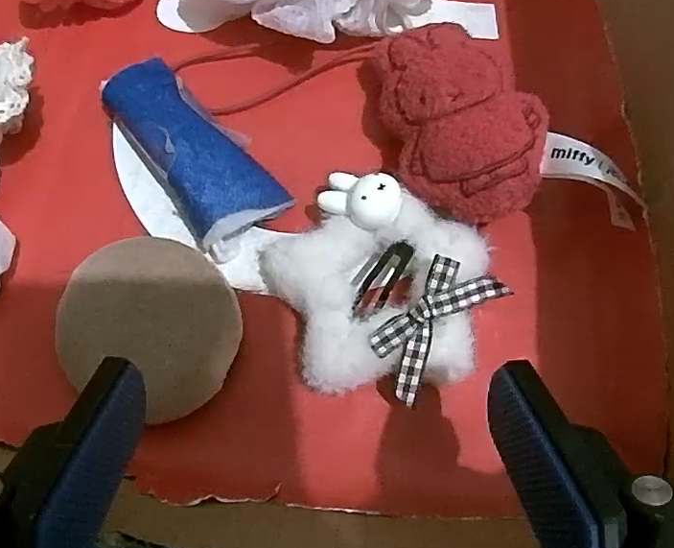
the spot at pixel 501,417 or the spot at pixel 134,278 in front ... the spot at pixel 501,417
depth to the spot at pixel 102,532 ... 0.10 m
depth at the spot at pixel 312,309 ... 0.15 m
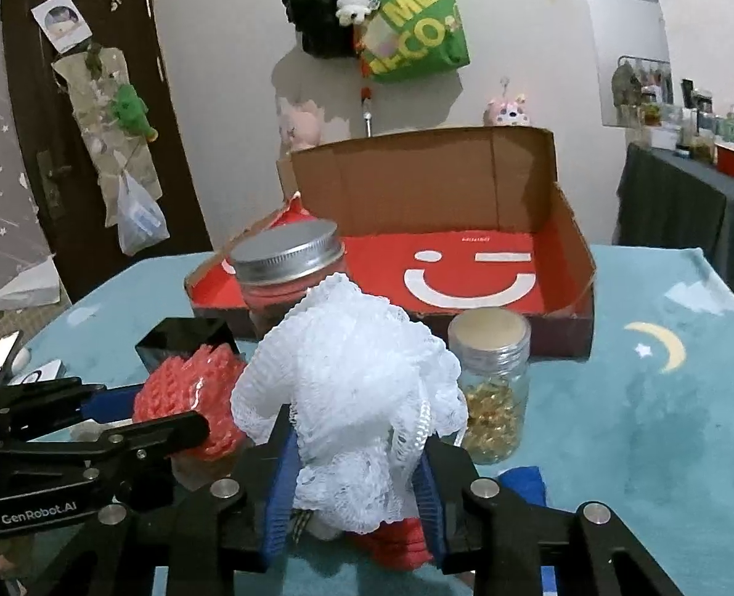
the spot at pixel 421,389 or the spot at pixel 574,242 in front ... the spot at pixel 421,389
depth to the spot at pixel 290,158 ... 0.51 m
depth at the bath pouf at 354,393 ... 0.10 m
